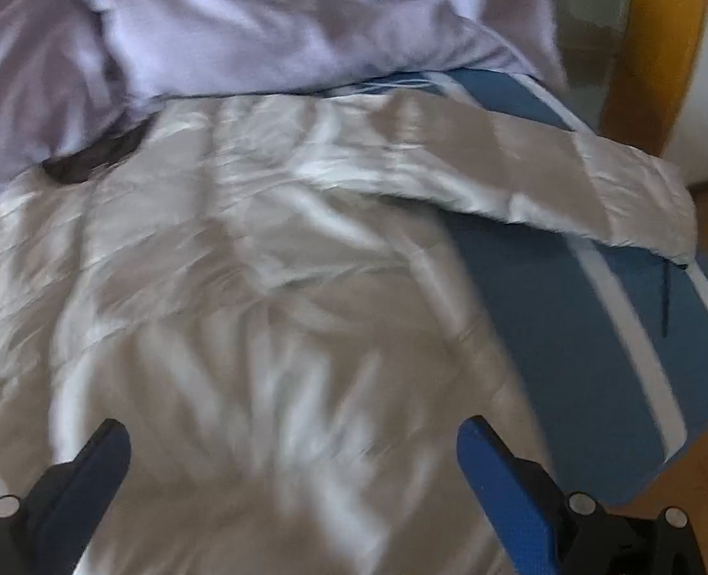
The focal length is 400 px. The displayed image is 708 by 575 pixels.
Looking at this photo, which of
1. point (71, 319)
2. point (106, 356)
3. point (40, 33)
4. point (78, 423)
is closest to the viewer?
point (78, 423)

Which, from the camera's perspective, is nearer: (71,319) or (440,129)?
(71,319)

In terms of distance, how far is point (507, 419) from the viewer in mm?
193

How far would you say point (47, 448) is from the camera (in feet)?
0.600

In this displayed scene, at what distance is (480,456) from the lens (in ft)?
0.313

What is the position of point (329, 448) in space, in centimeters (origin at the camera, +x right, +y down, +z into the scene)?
(-1.1, 8.3, 19.1)

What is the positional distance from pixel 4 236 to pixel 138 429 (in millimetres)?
381

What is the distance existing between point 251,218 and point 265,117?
164mm

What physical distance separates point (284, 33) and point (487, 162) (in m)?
0.263

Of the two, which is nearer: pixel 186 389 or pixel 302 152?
pixel 186 389

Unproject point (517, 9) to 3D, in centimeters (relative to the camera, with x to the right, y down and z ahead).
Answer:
(23.2, -36.9, 39.7)

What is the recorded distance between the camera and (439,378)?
203mm

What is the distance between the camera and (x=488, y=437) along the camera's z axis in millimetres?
95

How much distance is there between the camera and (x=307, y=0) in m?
0.348

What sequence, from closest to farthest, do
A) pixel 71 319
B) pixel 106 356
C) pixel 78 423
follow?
pixel 78 423 < pixel 106 356 < pixel 71 319

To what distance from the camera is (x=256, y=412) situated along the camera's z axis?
0.199 metres

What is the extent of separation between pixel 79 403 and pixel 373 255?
21.4 centimetres

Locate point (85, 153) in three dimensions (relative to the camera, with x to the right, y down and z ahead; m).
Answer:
(-0.353, -0.191, 0.420)

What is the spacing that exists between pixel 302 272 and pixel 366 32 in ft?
1.053

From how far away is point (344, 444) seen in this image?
19.0 centimetres

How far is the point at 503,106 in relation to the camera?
419mm

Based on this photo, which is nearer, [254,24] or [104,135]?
[254,24]

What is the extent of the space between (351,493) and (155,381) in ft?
0.416
